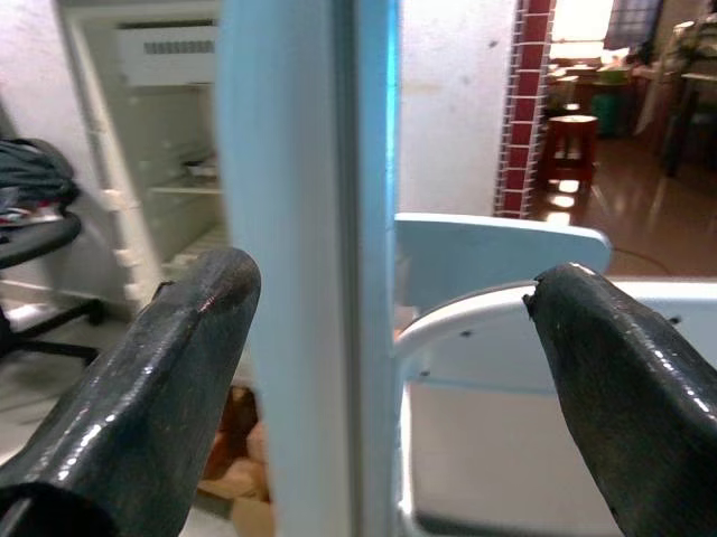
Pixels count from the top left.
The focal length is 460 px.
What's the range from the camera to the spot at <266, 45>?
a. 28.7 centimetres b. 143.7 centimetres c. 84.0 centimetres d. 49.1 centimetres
a
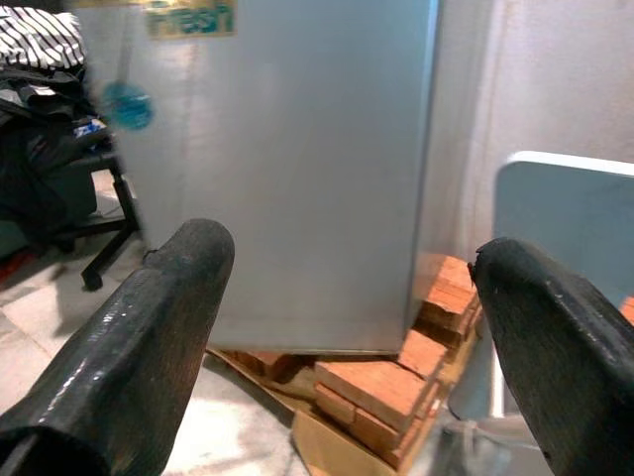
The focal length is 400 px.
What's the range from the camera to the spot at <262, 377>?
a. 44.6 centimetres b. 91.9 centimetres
b
